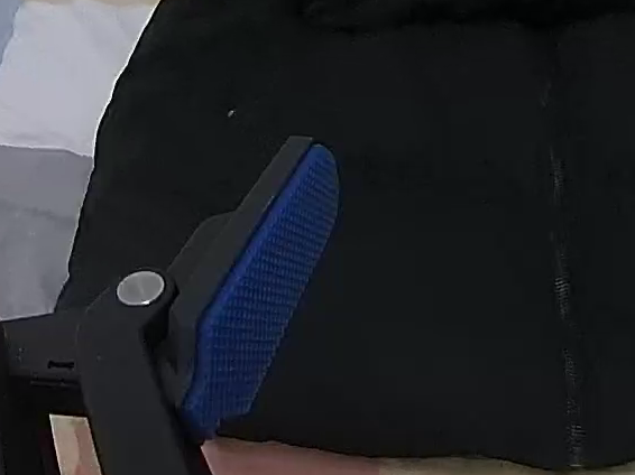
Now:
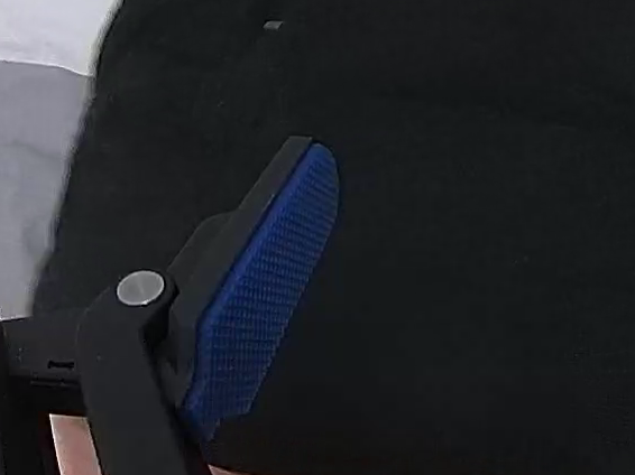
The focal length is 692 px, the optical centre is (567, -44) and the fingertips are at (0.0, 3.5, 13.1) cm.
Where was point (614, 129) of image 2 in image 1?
[491, 185]
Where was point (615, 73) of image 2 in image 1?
[491, 142]
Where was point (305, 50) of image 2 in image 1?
[260, 130]
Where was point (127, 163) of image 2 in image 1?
[126, 222]
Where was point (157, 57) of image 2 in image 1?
[144, 140]
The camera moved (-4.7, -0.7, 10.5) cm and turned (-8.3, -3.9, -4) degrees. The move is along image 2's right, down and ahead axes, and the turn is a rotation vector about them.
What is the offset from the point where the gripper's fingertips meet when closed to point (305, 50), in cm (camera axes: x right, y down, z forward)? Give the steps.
Match in image 1: (260, 130)
Lens distortion: too large to triangulate
Depth ≈ 30.8 cm
Right of the camera ≈ -12.4 cm
Down from the camera ≈ 4.5 cm
Offset = (right, down, depth) - fingertips = (-12.4, 4.5, 30.8) - (0.0, 3.5, 13.1) = (-12.4, 1.0, 17.7) cm
If I closed now, would that point be between the fingertips? no
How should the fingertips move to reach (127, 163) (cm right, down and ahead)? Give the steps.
Match in image 1: (126, 222)
Lens distortion: too large to triangulate
Depth ≈ 24.7 cm
Right of the camera ≈ -19.2 cm
Down from the camera ≈ 9.0 cm
Offset = (right, down, depth) - fingertips = (-19.2, 9.0, 24.7) - (0.0, 3.5, 13.1) = (-19.2, 5.5, 11.6) cm
If I closed now, would that point be between the fingertips? no
